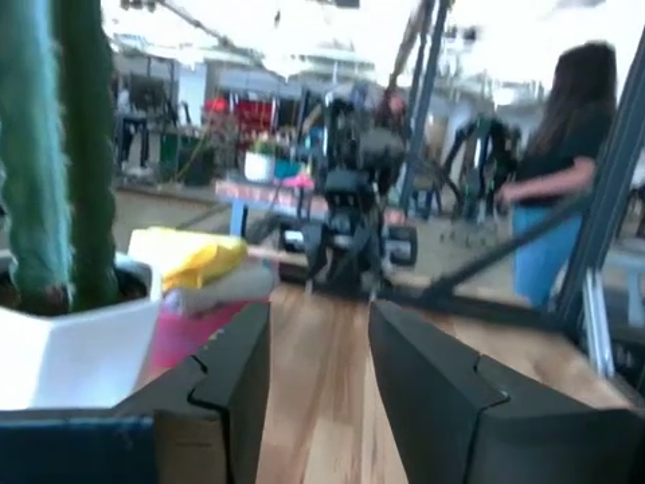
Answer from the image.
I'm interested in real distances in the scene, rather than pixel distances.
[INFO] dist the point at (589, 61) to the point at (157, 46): 135 in
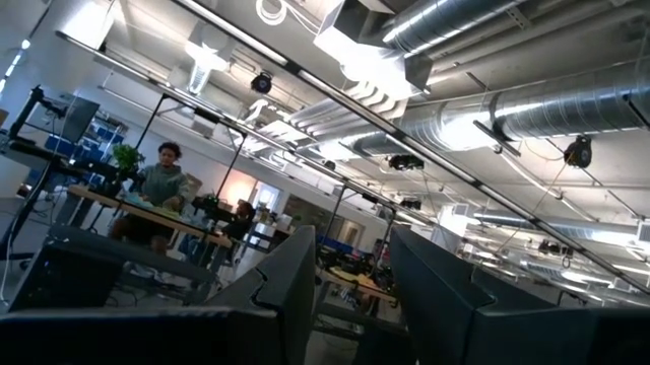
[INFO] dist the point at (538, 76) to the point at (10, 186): 197 in
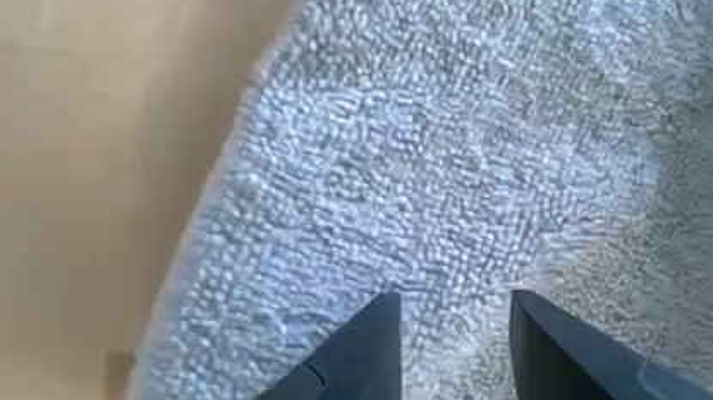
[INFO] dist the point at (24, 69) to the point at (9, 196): 1 in
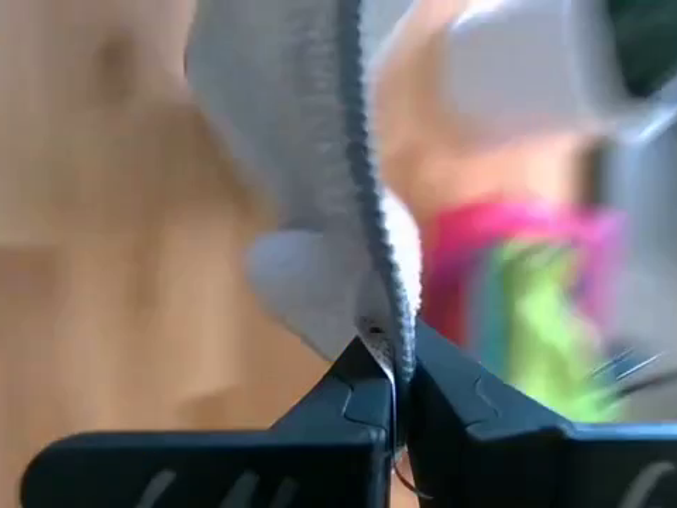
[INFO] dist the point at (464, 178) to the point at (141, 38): 11 in
